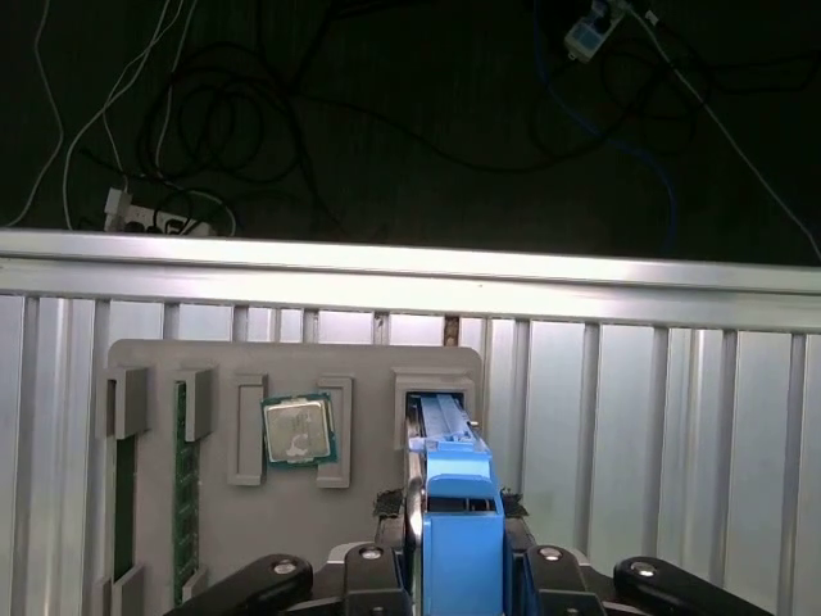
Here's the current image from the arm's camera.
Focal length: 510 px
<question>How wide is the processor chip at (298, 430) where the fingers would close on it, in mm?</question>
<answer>Around 38 millimetres.</answer>
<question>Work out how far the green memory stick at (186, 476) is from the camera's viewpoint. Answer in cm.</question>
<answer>Around 26.7 centimetres.</answer>
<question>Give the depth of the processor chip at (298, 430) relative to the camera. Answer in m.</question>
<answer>Around 0.265 metres.</answer>
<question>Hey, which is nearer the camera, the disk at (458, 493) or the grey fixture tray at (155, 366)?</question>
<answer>The disk.</answer>
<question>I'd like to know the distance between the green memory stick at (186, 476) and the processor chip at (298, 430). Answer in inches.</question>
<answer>Around 2.6 inches.</answer>
